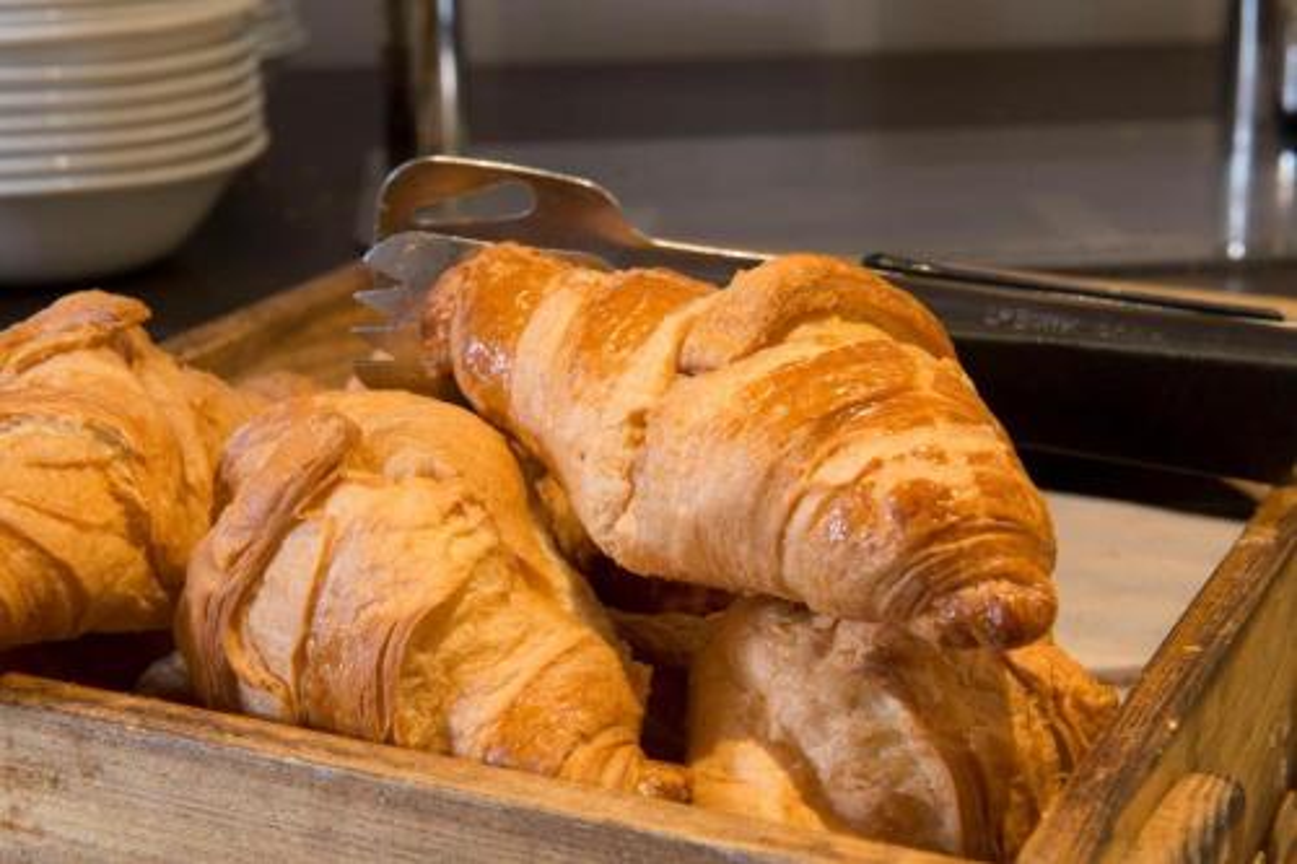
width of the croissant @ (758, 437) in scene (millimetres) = 67
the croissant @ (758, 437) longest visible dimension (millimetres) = 129
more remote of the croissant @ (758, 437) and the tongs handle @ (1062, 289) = tongs handle
